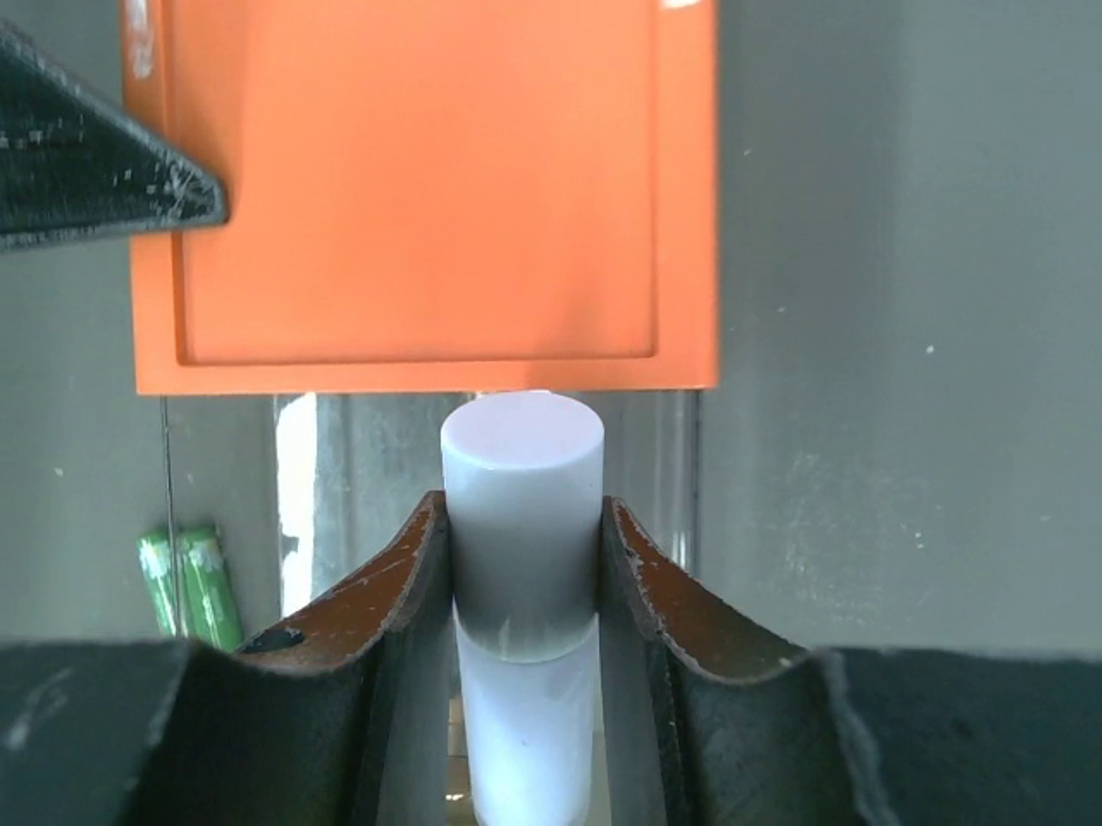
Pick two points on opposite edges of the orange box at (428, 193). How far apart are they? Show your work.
Actual size ≈ 13.3 cm
Opposite edges: (230, 196), (713, 190)
Size in pixels = √((713 − 230)² + (196 − 190)²) = 483 px
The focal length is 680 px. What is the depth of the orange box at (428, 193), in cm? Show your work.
Distance from the camera = focal length × actual size ÷ size in pixels = 680 × 13.3 ÷ 483 = 18.7 cm
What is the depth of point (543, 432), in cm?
12.7
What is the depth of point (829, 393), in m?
0.31
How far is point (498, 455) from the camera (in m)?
0.12
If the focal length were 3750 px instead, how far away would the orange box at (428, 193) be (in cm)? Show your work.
Distance from the camera = focal length × actual size ÷ size in pixels = 3750 × 13.3 ÷ 483 = 103.3 cm
